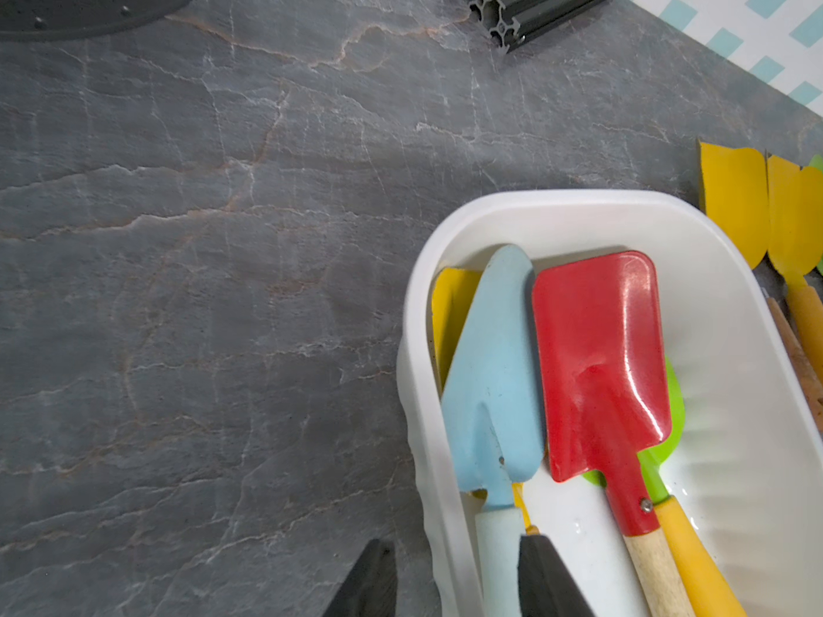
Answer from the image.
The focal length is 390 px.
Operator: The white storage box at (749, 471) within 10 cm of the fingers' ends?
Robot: No.
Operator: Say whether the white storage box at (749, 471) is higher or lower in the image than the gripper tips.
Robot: Higher.
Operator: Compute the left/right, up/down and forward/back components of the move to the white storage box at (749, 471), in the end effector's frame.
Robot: Right by 14.5 cm, down by 5.0 cm and forward by 8.1 cm.
